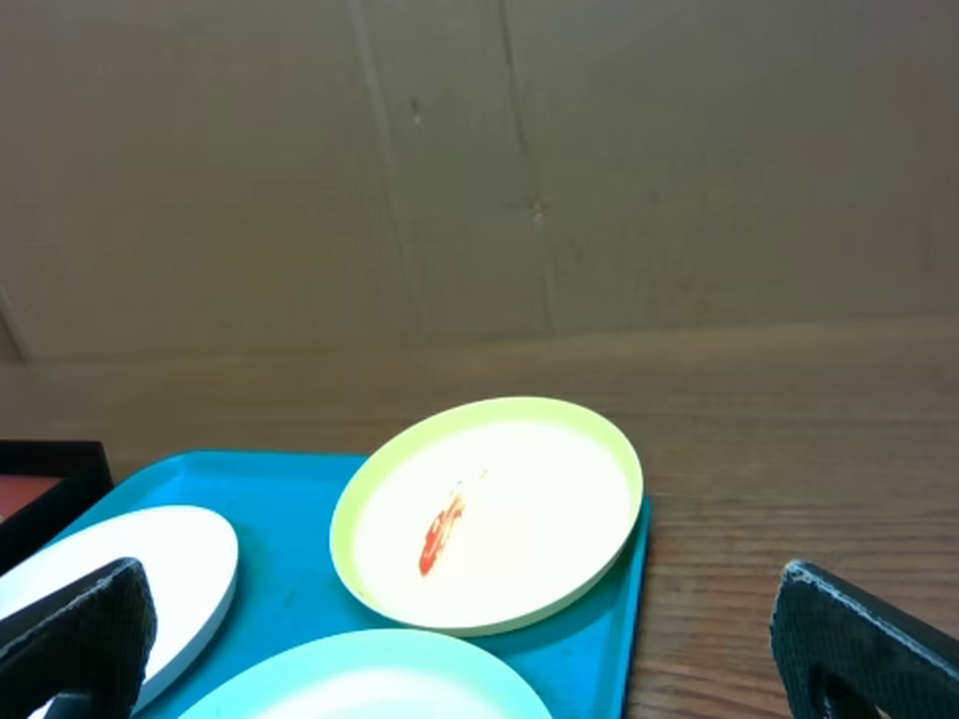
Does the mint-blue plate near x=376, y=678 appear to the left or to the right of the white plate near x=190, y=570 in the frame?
right
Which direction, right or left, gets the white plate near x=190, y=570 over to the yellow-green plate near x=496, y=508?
right
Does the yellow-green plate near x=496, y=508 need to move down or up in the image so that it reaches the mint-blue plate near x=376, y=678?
down
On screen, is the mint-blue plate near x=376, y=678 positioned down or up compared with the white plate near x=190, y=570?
down
